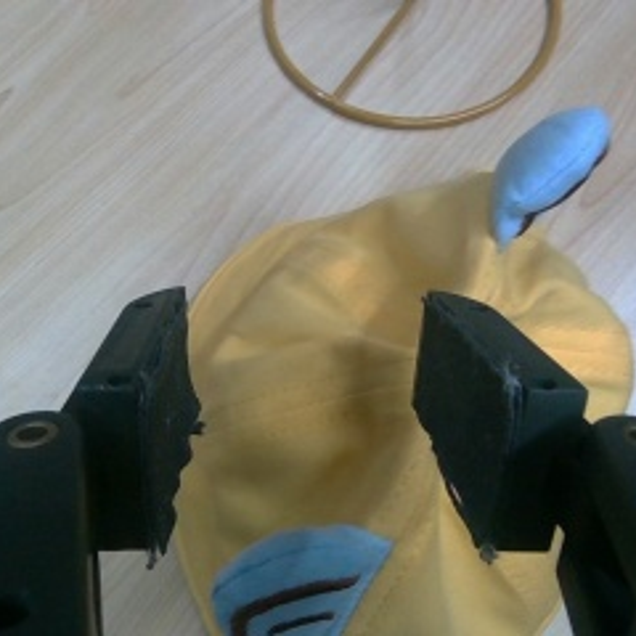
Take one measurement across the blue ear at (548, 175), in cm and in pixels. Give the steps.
Real span ~ 1.7 cm
Edges: (520, 141), (566, 196)
Span in pixels = sqrt((566 - 520)**2 + (196 - 141)**2) = 72 px
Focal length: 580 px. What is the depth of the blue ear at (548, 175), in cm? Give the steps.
Depth = focal length * real span / span in pixels = 580 * 1.7 / 72 = 13.7 cm
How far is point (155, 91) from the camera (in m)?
0.316
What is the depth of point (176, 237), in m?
0.290
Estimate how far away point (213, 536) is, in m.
0.234
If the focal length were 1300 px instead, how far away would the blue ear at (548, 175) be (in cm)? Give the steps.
Depth = focal length * real span / span in pixels = 1300 * 1.7 / 72 = 30.7 cm
